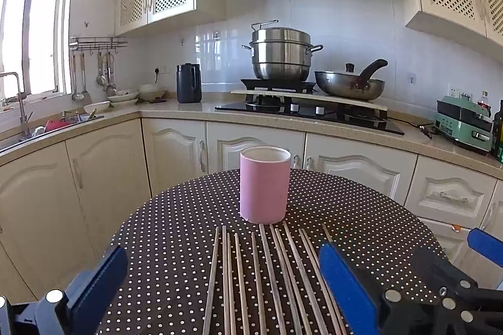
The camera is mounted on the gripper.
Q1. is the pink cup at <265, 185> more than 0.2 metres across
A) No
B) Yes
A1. A)

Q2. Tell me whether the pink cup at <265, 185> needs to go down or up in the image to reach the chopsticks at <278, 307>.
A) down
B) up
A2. A)

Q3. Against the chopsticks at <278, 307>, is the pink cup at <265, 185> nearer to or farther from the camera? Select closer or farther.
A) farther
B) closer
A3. A)

